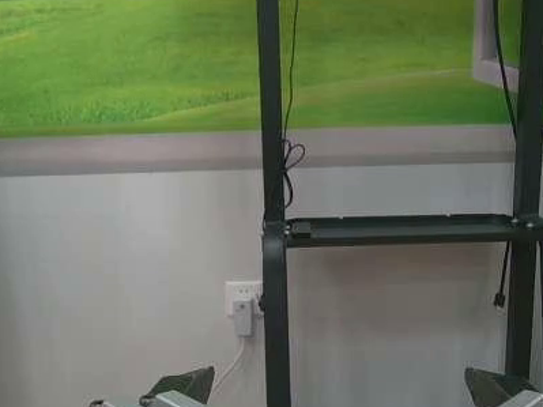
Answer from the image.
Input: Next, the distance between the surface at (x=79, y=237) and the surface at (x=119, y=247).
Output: 0.09 m
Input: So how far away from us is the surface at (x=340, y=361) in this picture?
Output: 1.24 m
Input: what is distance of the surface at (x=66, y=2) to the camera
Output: 1.20 m
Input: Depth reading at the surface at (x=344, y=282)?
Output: 1.22 m
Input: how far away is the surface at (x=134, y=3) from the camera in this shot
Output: 1.19 m
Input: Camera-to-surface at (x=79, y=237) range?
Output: 1.26 m
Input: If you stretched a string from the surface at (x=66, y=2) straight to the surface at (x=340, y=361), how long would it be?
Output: 1.00 m
